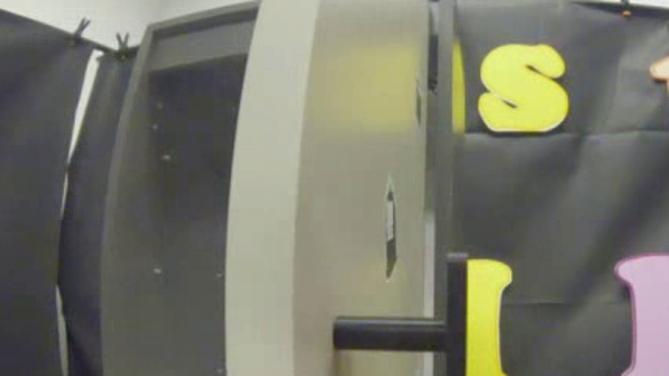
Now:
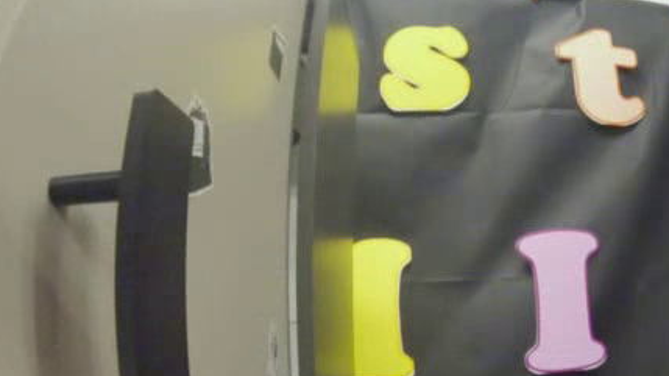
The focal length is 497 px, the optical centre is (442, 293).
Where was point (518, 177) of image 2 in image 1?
[616, 199]
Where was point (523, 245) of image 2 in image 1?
[622, 269]
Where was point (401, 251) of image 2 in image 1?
[502, 273]
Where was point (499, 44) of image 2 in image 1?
[595, 63]
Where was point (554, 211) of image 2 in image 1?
[651, 234]
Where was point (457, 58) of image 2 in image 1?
[554, 78]
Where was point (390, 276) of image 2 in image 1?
[492, 297]
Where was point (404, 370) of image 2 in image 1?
out of view
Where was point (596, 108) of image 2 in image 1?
out of view
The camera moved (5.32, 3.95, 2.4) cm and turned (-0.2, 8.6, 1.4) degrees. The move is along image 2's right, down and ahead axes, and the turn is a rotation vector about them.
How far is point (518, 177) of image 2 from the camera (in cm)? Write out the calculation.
Match in image 1: (616, 199)
Lens distortion: too large to triangulate
Depth ≈ 98.4 cm
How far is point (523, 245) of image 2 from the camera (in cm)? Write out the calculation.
Match in image 1: (622, 269)
Lens distortion: too large to triangulate
Depth ≈ 95.5 cm
